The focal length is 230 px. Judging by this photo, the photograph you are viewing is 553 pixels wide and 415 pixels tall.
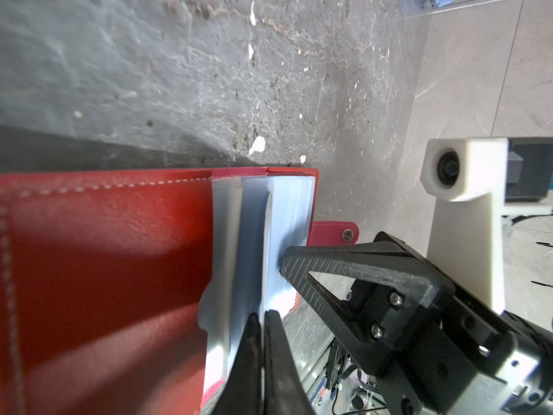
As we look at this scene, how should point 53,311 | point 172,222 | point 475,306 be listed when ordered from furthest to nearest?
point 475,306 > point 172,222 > point 53,311

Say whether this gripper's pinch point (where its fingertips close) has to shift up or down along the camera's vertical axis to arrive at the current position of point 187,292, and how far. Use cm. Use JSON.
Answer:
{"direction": "up", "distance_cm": 1.7}

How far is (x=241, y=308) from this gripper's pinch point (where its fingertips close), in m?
0.02

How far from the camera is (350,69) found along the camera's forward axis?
7.93 inches

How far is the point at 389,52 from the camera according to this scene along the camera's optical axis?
0.995 feet

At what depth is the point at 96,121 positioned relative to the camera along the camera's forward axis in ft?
0.19

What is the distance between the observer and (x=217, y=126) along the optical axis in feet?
0.30

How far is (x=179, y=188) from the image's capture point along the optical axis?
0.247 feet

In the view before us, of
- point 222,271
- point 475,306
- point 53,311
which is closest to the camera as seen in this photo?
point 53,311

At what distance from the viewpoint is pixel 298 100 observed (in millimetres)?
140

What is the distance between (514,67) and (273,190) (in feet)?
2.59

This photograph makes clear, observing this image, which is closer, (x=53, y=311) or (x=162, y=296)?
(x=53, y=311)

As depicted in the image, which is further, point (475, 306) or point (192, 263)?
point (475, 306)

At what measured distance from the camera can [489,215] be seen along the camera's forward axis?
0.401 ft

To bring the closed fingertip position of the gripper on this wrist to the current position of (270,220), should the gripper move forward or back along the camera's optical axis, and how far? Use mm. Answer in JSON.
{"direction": "forward", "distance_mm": 28}

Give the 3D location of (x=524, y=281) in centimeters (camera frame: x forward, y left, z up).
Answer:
(55.6, -55.1, -15.3)

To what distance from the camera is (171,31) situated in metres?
0.07

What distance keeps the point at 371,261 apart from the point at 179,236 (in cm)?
10.5

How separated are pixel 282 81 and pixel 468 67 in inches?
29.63

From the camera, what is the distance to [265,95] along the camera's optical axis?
113 mm

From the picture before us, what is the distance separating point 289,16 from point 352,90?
117 millimetres

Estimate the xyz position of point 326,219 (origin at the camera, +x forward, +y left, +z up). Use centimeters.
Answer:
(22.5, -4.7, -1.0)

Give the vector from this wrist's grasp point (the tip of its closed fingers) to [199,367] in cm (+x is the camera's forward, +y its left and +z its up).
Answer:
(0.6, 2.8, -1.8)

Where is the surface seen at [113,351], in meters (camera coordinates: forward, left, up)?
(0.067, 0.048, -0.039)

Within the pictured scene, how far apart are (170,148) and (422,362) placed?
157 mm

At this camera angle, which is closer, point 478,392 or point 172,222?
point 172,222

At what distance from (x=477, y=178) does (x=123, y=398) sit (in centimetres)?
17.0
